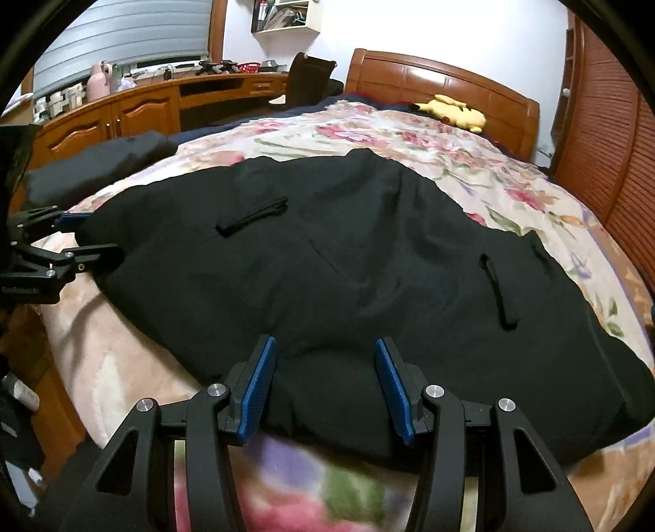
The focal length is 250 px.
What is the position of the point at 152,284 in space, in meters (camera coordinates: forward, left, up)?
(0.136, 0.098, -0.003)

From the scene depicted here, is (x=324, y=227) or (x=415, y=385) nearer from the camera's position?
(x=415, y=385)

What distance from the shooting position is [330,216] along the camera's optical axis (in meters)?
0.19

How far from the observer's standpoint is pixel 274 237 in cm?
17.1

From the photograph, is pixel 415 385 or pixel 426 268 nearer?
pixel 415 385

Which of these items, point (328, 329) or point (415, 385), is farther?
point (328, 329)

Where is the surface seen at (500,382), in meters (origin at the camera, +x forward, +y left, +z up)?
(0.112, -0.104, -0.058)

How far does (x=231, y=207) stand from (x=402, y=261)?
0.439ft

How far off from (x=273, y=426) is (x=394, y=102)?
182.1cm

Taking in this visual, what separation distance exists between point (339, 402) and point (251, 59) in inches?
94.09

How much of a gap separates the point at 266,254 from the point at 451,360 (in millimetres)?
124

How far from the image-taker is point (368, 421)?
0.09 meters

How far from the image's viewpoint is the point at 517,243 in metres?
0.21

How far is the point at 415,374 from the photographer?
0.09m

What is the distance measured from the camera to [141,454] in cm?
4.5

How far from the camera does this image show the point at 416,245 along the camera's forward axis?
0.617 feet

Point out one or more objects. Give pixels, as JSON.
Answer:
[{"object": "wooden desk", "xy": [135, 111]}]

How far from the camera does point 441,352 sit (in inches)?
5.00
